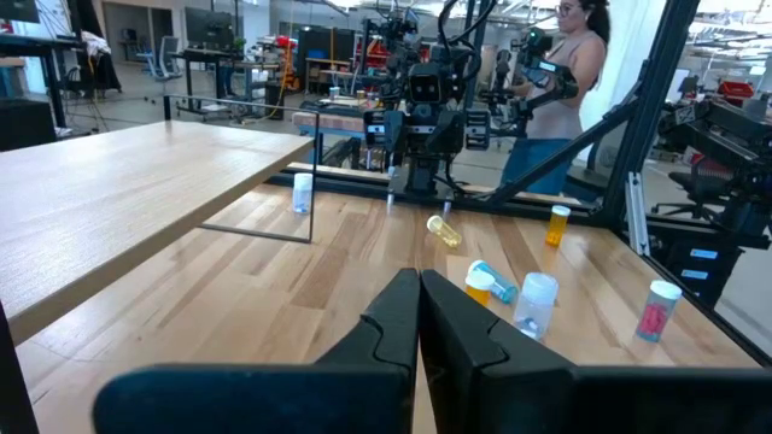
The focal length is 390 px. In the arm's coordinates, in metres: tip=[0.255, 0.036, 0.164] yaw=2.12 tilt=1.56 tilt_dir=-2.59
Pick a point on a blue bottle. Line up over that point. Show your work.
Blue bottle: pixel (504, 289)
Where the gripper would land: below the picture
Gap right in the picture: about 0.142 m
Gap up in the picture: about 0.305 m
Picture right, in the arm's axes = (cos(yaw), sin(yaw)) = (cos(2.12), sin(2.12)) = (-0.522, 0.853)
Picture up, in the arm's axes = (-sin(yaw), cos(yaw)) = (-0.853, -0.522)
Move = gap right * picture right + gap up * picture up = 0.142 * (-0.522, 0.853) + 0.305 * (-0.853, -0.522) = (-0.334, -0.038) m
Goal = tip + move = (0.255, 0.036) + (-0.334, -0.038) = (-0.079, -0.002) m
Length of the move = sqrt((-0.334)^2 + (-0.038)^2) = 0.336 m
Lined up before the move (within 0.02 m)? 0.336 >= 0.02, so no
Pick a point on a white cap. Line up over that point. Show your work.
White cap: pixel (539, 287)
Where the gripper would land: below the picture
Gap right in the picture: about 0.148 m
Gap up in the picture: about 0.236 m
Picture right, in the arm's axes = (cos(yaw), sin(yaw)) = (cos(2.12), sin(2.12)) = (-0.522, 0.853)
Picture up, in the arm's axes = (-sin(yaw), cos(yaw)) = (-0.853, -0.522)
Move = gap right * picture right + gap up * picture up = 0.148 * (-0.522, 0.853) + 0.236 * (-0.853, -0.522) = (-0.279, 0.003) m
Goal = tip + move = (0.255, 0.036) + (-0.279, 0.003) = (-0.024, 0.039) m
Length of the move = sqrt((-0.279)^2 + 0.003^2) = 0.279 m
Lined up before the move (within 0.02 m)? 0.279 >= 0.02, so no
